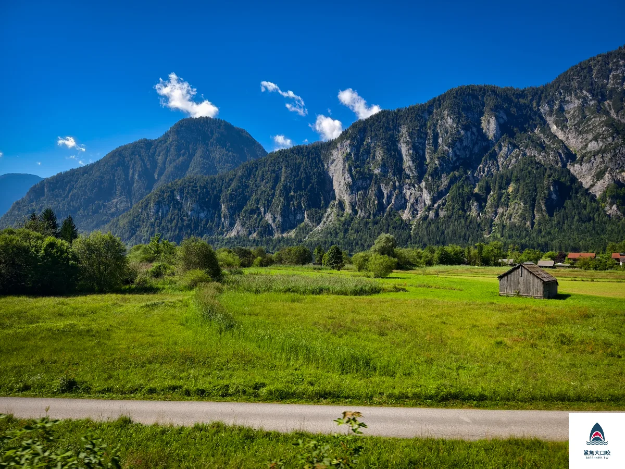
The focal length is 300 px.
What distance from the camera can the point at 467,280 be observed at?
77.6m

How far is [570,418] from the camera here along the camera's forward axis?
354 inches

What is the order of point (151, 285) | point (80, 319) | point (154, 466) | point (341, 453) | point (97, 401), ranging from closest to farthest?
point (341, 453) < point (154, 466) < point (97, 401) < point (80, 319) < point (151, 285)

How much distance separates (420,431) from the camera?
11078 millimetres

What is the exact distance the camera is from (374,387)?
14.7 m

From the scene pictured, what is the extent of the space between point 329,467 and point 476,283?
76.3 metres

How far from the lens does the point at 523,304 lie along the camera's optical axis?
140ft

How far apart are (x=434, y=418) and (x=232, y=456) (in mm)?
7834

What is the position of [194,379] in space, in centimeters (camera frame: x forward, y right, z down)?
(1528, -592, 726)

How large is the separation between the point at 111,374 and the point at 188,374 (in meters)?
3.84

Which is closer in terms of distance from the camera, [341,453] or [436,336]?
[341,453]

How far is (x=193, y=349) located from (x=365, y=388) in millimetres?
11513

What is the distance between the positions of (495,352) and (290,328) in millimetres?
15437

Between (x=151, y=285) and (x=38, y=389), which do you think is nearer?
(x=38, y=389)

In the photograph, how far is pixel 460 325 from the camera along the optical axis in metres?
28.5

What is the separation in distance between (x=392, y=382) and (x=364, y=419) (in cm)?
381

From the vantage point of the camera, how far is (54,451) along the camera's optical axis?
12.6 ft

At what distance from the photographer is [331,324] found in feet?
92.7

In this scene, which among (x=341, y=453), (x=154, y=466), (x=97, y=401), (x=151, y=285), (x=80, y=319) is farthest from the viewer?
(x=151, y=285)

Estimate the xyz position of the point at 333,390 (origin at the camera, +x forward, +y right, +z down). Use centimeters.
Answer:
(1432, 97, 731)

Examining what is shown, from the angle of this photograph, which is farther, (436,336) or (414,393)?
(436,336)

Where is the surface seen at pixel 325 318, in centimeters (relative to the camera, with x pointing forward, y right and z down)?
(3158, 132, 867)

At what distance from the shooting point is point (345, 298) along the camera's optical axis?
47.2 meters
